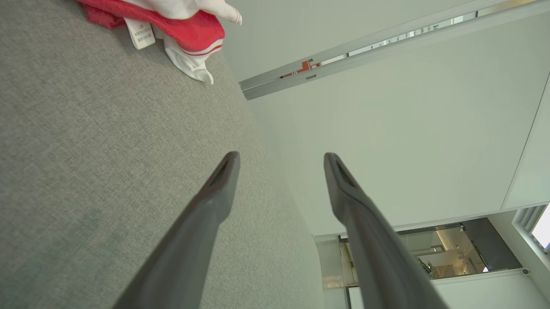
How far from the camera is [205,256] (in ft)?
0.226

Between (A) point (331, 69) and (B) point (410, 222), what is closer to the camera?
(A) point (331, 69)

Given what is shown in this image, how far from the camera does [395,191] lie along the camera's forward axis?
1.004 meters

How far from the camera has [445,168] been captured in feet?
2.931

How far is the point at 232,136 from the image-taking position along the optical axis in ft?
1.031

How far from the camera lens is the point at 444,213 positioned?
42.31 inches

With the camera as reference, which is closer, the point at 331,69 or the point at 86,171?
the point at 86,171

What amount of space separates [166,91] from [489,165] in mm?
1228

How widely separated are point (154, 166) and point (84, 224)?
6.4cm

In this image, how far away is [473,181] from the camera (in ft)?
3.032

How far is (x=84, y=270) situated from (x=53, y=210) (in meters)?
0.041

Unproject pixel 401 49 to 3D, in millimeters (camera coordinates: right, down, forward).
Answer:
(390, -302, 634)

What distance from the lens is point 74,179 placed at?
125 millimetres

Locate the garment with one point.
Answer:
[188, 29]

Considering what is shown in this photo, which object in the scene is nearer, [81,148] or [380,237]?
[380,237]

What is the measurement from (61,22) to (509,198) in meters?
1.573

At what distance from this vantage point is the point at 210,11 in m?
0.189

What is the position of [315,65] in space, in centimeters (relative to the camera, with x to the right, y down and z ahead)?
(13.3, -27.0, 68.8)
